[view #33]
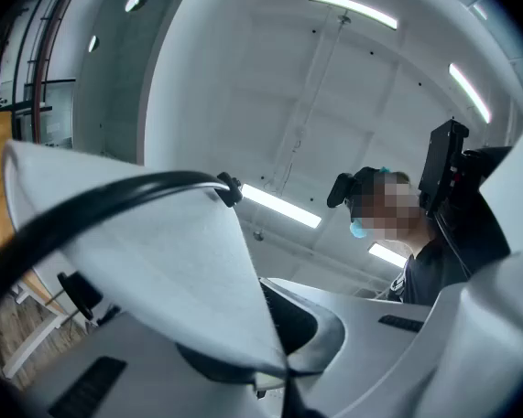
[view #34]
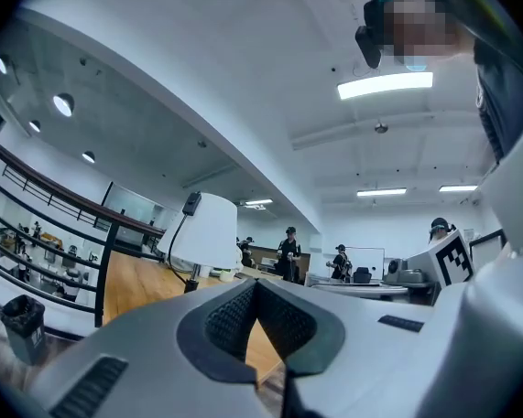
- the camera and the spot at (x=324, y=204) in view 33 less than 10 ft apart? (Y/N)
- Y.
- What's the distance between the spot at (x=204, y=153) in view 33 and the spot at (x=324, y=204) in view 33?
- About 8.0 ft.
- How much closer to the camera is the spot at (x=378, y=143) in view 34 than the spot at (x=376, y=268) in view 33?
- 1.3 ft.
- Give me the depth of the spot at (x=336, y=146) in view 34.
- About 7.7 ft.
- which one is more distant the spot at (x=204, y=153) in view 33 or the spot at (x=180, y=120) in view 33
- The spot at (x=204, y=153) in view 33.
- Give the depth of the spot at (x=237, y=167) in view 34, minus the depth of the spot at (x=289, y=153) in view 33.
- 3.3 ft.
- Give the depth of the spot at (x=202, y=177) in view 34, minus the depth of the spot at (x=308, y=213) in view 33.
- 6.5 ft.
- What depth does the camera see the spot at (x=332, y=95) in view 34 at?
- About 5.3 ft.
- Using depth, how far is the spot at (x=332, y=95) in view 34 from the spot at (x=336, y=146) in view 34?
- About 3.2 ft.
